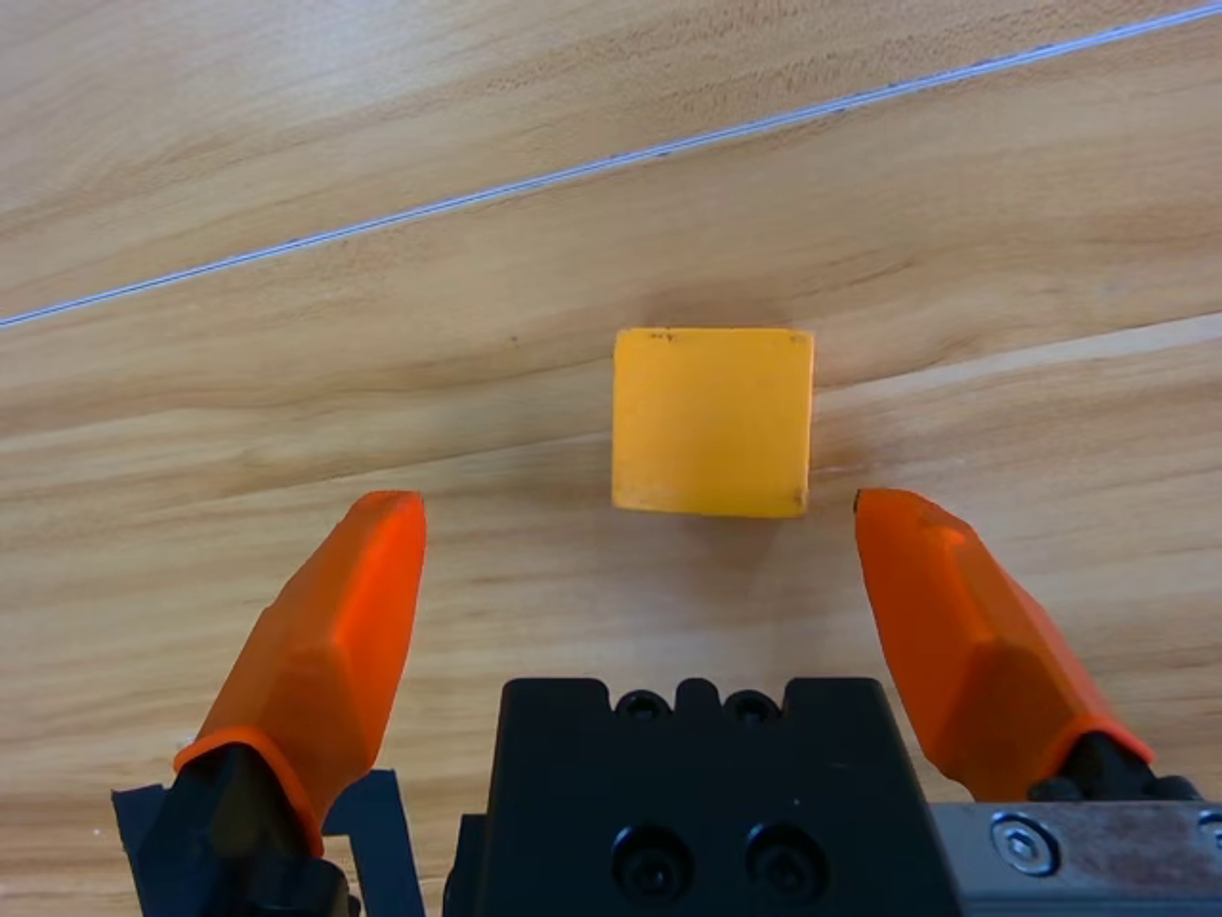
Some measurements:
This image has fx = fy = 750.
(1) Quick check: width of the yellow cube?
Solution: 4 centimeters
